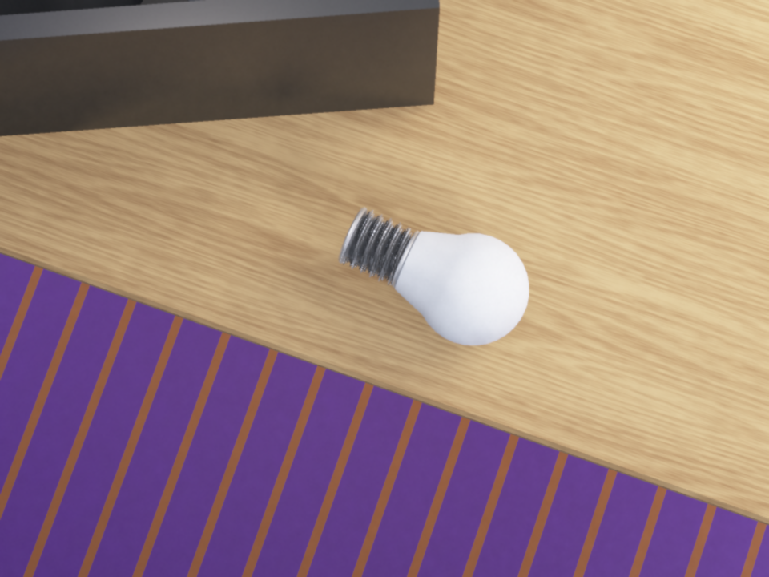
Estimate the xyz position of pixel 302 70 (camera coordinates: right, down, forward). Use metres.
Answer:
(-0.031, -0.083, 0.458)

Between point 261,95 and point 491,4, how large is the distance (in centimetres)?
11.3

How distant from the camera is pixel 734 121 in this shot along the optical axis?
516mm

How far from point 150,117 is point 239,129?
0.125 ft

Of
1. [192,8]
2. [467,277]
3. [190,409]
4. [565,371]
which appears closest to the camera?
[192,8]

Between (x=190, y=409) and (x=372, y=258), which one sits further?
(x=190, y=409)

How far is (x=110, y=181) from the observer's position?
51.9 centimetres

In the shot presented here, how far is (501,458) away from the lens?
4.262ft

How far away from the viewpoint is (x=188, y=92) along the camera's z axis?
1.566 ft

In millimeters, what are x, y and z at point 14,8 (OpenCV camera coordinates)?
(-147, -111, 475)

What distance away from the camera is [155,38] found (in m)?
0.412

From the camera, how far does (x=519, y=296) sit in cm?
47.3

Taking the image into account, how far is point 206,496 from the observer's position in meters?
1.302

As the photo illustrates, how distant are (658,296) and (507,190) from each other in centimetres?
7.8

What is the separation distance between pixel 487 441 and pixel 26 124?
0.869 m

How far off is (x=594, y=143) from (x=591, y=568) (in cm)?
85.8

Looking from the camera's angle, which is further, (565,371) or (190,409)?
(190,409)

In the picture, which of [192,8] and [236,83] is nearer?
[192,8]

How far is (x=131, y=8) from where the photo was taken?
40.3cm

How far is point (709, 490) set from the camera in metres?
0.498

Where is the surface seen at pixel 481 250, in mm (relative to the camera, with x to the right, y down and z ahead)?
(38, -15, 471)

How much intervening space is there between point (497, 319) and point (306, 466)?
0.862 metres

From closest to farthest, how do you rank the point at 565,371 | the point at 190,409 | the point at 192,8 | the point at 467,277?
the point at 192,8, the point at 467,277, the point at 565,371, the point at 190,409
